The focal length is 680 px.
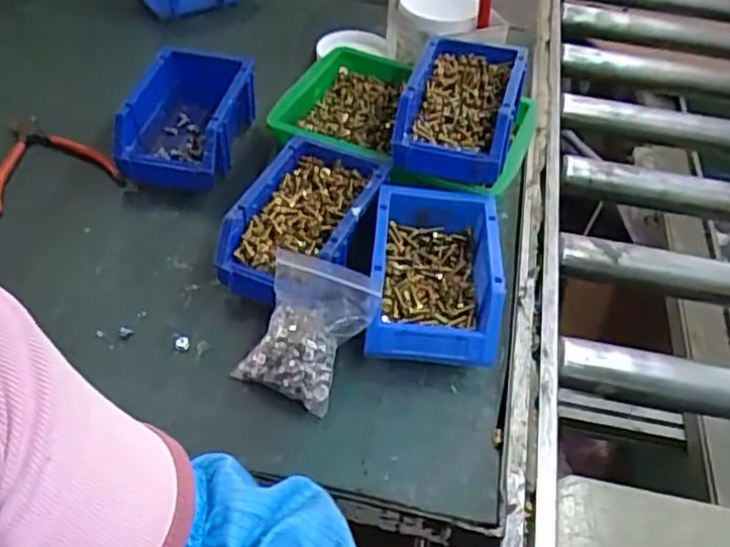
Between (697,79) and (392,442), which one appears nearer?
(392,442)

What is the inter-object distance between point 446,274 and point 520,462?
0.170 m

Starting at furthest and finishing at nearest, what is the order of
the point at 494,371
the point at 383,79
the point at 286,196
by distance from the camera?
the point at 383,79 → the point at 286,196 → the point at 494,371

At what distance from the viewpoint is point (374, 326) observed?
539mm

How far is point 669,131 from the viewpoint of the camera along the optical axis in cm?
95.7

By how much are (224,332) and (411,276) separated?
0.167 meters

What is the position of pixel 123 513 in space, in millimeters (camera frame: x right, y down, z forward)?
(-92, 92, 264)

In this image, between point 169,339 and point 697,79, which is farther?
point 697,79

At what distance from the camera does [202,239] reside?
2.137 ft

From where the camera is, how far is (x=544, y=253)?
706mm

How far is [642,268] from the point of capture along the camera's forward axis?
28.94 inches

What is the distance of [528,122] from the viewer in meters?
0.719

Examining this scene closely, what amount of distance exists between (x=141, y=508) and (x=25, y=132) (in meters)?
0.582

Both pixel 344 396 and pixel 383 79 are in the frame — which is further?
pixel 383 79

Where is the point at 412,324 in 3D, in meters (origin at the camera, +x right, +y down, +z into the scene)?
(0.038, 0.041, 0.548)

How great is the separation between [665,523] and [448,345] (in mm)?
209

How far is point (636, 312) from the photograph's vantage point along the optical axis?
1257mm

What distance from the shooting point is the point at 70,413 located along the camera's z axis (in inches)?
10.26

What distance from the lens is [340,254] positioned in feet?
1.838

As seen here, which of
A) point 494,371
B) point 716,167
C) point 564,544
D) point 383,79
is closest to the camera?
point 564,544

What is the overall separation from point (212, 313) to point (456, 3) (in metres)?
0.430

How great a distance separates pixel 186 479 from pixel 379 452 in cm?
23.1

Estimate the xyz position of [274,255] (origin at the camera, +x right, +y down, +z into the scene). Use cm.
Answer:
(-7.7, -1.5, 57.9)
